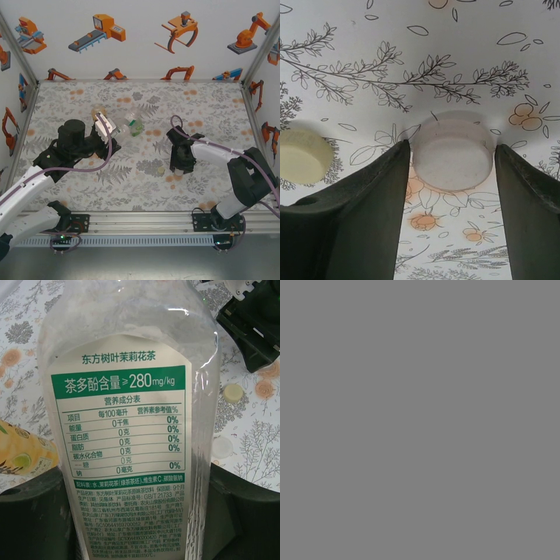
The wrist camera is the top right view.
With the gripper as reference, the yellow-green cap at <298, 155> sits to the left.
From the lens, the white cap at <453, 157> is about 139 mm away.
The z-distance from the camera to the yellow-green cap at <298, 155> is 141 mm.
